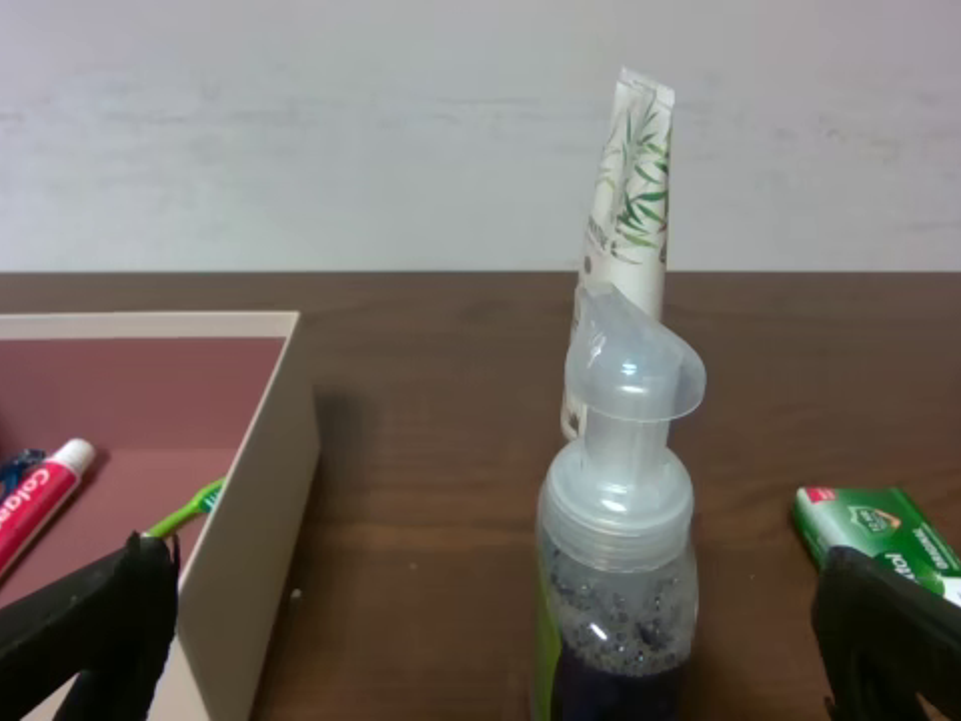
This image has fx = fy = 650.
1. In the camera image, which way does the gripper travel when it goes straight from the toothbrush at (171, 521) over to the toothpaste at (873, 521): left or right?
right
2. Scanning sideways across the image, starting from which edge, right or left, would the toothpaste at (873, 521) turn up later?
left
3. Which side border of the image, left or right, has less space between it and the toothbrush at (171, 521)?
left
